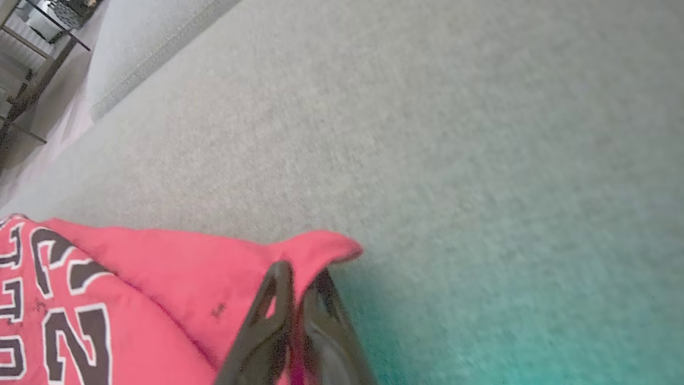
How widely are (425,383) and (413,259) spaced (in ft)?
0.112

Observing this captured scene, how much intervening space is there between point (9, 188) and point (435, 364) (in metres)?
2.433

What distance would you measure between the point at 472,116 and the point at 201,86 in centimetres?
17.3

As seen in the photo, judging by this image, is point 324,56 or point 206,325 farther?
point 324,56

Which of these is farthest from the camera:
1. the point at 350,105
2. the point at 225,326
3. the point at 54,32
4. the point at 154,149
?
the point at 54,32

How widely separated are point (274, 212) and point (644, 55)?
0.119m

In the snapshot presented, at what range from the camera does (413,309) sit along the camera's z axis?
10.1 centimetres

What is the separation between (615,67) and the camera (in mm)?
111

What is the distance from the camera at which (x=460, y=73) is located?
0.439 feet

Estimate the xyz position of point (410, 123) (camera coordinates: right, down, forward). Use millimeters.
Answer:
(23, -23, 132)

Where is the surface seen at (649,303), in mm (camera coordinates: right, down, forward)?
(66, 24, 82)

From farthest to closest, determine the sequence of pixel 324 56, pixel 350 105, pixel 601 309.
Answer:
pixel 324 56 > pixel 350 105 > pixel 601 309

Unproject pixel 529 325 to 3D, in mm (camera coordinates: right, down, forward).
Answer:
(45, 32, 89)

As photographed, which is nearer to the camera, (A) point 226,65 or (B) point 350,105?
(B) point 350,105

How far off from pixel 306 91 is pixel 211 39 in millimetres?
146

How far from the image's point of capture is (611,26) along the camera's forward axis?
118 millimetres

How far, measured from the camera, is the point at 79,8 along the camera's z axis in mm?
2534

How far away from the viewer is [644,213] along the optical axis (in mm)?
91

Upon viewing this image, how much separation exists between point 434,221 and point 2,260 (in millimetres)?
246

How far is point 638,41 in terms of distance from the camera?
11.2 centimetres

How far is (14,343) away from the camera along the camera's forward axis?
0.168 metres

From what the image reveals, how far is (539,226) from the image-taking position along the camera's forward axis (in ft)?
0.323

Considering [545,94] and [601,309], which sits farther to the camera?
[545,94]
